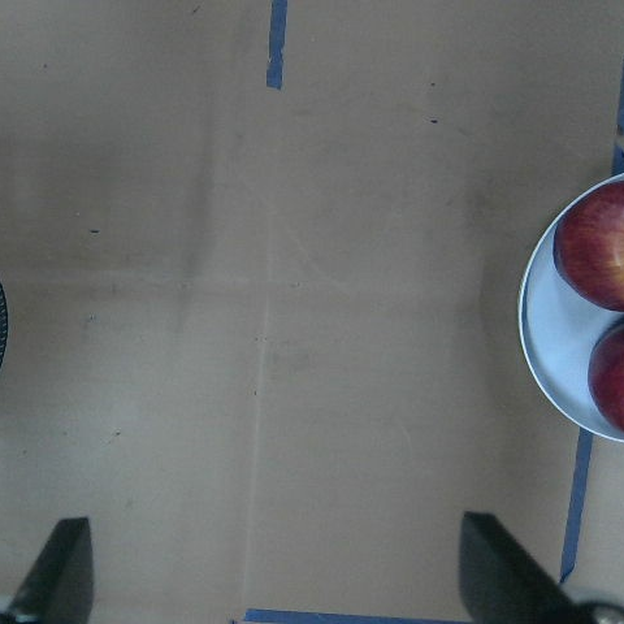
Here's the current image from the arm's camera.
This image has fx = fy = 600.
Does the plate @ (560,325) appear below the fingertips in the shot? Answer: no
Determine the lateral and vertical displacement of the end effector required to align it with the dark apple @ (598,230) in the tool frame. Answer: right: 19.6 cm, up: 8.6 cm
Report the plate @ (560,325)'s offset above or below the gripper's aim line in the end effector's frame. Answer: up: 2.5 cm
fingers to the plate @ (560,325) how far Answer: 32.1 cm
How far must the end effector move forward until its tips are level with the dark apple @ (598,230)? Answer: 19.2 cm
